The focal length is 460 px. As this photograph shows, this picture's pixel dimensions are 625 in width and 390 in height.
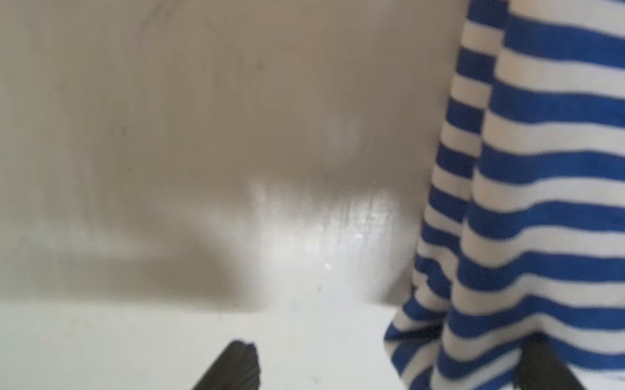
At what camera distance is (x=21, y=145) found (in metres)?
0.095

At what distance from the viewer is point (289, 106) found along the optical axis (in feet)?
0.298

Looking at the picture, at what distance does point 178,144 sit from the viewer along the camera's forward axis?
0.313 feet

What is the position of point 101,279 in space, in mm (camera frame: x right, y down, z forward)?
(-44, 15, 113)

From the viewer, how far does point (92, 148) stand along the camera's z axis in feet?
0.313

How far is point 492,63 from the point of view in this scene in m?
0.079

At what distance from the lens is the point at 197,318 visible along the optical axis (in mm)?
121

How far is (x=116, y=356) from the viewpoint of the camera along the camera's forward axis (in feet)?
0.414

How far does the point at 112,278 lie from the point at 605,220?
10.3 centimetres

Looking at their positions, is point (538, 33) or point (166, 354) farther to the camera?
point (166, 354)

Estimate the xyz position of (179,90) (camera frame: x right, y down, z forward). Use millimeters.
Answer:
(-24, -19, 89)

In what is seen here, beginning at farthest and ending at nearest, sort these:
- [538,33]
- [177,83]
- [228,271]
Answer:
[228,271]
[177,83]
[538,33]

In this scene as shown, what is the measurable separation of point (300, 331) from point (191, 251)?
0.034 metres

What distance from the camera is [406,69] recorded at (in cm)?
8.7

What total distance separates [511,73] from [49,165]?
87mm

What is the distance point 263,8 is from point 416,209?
0.176ft

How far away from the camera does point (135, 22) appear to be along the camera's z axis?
0.082 metres

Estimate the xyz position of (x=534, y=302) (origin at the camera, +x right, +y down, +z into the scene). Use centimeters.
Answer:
(4.4, 2.0, 8.9)

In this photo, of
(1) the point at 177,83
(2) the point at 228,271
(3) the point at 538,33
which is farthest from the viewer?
(2) the point at 228,271

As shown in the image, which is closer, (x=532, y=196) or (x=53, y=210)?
(x=532, y=196)

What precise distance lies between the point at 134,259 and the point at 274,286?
1.21 inches

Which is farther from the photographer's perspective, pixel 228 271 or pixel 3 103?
pixel 228 271

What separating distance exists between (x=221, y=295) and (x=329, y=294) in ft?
0.082
